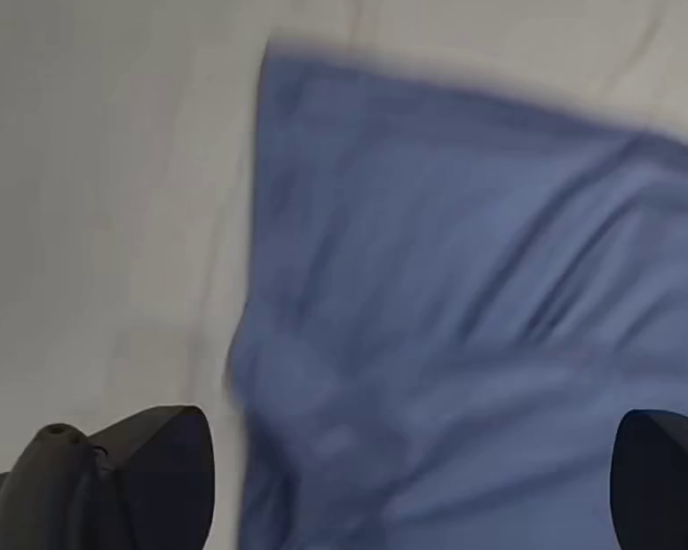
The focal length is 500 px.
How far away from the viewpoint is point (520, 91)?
0.40m

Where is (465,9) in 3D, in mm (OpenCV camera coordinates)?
(115, -259, 435)

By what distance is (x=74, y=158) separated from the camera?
0.904ft

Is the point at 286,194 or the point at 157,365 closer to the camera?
the point at 157,365

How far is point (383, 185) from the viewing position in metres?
0.32

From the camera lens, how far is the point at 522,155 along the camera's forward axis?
0.36 meters

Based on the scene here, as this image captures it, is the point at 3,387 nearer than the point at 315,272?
Yes

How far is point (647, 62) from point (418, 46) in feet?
1.10

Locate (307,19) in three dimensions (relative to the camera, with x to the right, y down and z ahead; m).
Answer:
(-0.034, -0.204, 0.372)

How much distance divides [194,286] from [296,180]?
91 mm

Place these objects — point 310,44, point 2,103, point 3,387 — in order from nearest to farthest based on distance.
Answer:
point 3,387 < point 2,103 < point 310,44

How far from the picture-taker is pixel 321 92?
34.0cm

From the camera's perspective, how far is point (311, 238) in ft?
0.97

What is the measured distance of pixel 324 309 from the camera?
0.923 ft

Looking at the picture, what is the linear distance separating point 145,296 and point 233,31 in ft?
0.70

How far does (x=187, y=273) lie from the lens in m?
0.27

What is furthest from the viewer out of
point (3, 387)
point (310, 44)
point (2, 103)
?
point (310, 44)

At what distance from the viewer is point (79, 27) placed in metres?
0.31

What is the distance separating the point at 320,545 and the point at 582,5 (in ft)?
2.06

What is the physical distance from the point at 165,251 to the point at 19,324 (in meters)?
0.09

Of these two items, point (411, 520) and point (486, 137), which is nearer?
point (411, 520)

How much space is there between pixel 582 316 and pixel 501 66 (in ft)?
0.78

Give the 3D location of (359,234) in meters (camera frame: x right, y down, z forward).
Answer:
(0.009, -0.024, 0.303)
